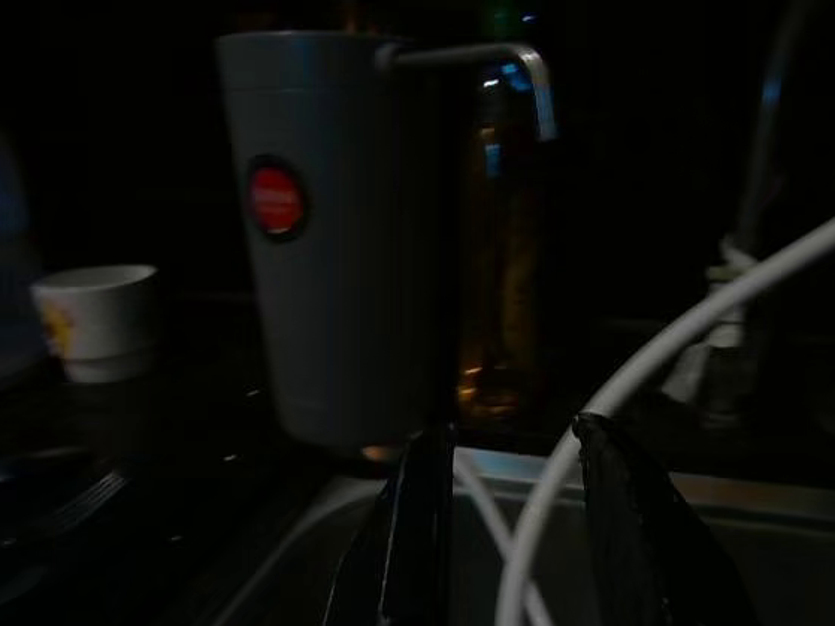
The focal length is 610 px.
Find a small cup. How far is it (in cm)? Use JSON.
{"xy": [97, 310], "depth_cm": 46.1}
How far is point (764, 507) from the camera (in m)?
0.36
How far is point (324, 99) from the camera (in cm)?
31.9
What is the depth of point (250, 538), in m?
0.33
